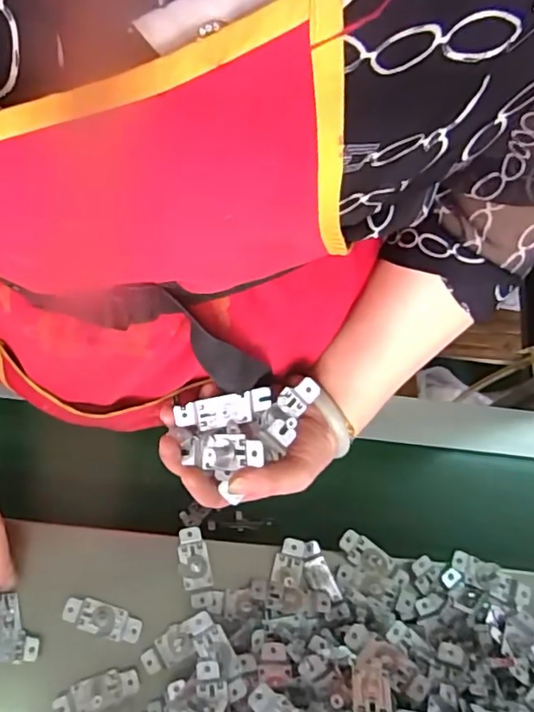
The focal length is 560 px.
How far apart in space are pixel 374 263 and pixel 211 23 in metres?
0.277

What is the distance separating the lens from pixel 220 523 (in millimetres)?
514

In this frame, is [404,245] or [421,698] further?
[421,698]

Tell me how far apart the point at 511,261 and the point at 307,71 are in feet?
0.857

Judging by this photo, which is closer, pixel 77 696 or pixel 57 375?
pixel 57 375

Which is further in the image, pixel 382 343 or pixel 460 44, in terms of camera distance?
pixel 382 343

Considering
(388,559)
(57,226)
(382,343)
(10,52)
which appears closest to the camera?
(10,52)

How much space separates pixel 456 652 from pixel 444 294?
286 millimetres

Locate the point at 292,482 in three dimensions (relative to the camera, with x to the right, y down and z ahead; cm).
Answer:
(1.5, 8.6, 38.6)

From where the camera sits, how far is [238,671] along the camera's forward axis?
1.374ft

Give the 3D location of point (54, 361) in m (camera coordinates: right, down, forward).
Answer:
(-0.135, 0.004, 0.341)

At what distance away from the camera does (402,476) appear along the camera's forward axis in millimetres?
1087

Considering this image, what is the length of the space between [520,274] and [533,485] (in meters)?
0.735

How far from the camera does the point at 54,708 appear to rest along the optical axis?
406 mm

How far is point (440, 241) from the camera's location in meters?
0.365

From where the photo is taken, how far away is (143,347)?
33.7 centimetres

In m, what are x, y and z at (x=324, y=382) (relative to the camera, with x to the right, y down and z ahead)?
(0.040, 0.021, 0.428)

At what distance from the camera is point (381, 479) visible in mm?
1090

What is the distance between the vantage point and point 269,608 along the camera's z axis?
470mm

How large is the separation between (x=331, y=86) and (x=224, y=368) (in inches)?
7.58

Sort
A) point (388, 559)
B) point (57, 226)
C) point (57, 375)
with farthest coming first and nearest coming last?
point (388, 559) > point (57, 375) > point (57, 226)

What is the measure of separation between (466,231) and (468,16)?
8.45 inches

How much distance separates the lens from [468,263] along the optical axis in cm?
36.7
